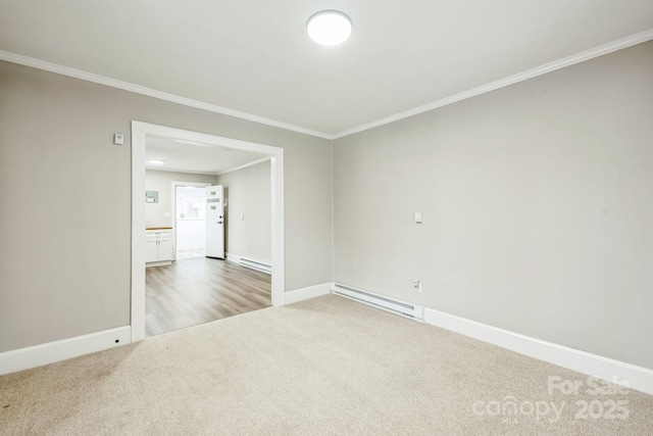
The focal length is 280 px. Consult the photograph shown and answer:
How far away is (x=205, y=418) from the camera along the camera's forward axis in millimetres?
1732

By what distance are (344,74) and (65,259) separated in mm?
2971

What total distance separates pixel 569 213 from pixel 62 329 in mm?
4438

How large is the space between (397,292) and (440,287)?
0.61 m

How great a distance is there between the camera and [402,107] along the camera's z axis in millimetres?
3322

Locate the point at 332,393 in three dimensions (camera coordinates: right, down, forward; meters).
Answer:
(0.04, 1.24, 1.96)

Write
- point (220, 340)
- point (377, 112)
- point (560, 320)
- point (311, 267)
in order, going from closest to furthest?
point (560, 320), point (220, 340), point (377, 112), point (311, 267)

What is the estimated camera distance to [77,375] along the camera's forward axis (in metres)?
2.19

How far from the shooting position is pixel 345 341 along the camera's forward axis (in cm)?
278

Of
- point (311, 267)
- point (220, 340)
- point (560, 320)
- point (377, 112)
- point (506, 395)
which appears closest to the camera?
point (506, 395)

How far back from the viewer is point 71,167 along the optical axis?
2.46 meters

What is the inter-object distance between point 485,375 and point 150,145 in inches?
223

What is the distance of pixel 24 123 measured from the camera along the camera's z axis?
2.28m

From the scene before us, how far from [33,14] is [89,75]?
800 mm

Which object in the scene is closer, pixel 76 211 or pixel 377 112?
pixel 76 211

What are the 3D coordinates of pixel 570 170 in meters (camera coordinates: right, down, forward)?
(2.03, -0.40, 2.30)

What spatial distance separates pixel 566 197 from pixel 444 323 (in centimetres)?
168

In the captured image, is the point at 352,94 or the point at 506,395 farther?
the point at 352,94

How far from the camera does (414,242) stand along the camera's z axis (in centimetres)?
342

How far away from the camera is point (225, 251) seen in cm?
791

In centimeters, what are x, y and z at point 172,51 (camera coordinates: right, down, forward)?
(-119, -129, 215)

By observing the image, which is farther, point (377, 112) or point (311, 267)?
point (311, 267)

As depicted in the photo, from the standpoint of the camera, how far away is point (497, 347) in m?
2.62
